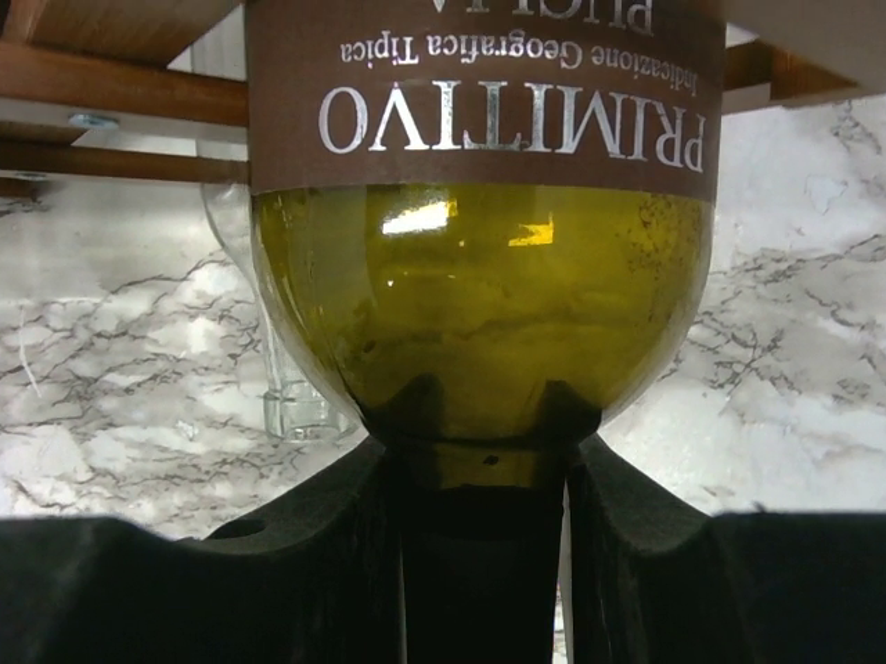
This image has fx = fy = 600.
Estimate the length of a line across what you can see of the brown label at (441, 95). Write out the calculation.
Physical size ~ 7.5 cm
Edges: (250, 93), (720, 100)
Size in the image = sqrt((720 - 250)**2 + (100 - 93)**2) = 470 px
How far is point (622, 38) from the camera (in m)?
0.082
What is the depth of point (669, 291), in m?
0.097
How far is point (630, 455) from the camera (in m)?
0.266
